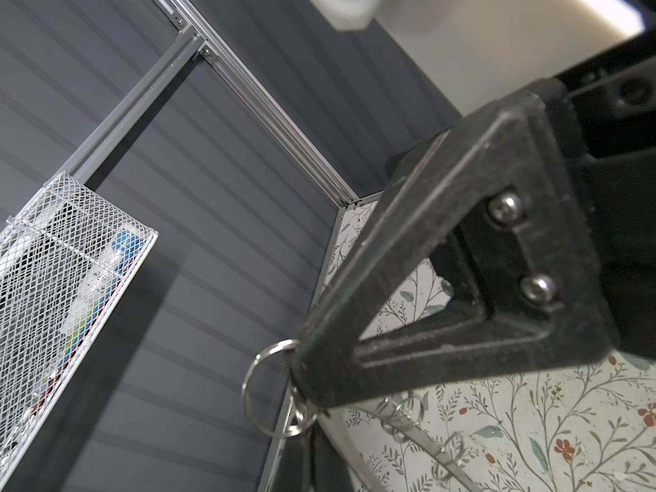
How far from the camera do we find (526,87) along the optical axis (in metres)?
0.079

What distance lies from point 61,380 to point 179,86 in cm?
47.0

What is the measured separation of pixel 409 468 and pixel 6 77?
66.8 cm

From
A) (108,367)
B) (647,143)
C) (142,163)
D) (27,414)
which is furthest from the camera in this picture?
(142,163)

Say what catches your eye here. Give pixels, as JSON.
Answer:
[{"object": "small split ring", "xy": [273, 394]}, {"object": "keyring", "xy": [448, 459]}]

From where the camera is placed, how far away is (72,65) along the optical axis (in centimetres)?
42.8

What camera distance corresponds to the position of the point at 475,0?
0.089 meters

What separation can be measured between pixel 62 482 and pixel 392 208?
497 mm

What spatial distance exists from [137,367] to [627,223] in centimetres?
51.3

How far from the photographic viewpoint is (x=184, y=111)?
1.801 feet

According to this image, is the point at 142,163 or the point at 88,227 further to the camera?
the point at 142,163

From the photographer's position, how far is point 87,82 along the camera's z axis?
0.437 meters

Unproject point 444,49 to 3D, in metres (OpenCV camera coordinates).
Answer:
(0.037, -0.059, 0.105)

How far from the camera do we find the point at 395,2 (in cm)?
9.9

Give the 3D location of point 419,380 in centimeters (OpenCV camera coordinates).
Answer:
(2.3, 3.3, 8.3)

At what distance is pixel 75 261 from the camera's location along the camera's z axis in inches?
13.04

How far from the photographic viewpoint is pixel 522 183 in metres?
0.076

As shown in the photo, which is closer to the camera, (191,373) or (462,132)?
(462,132)
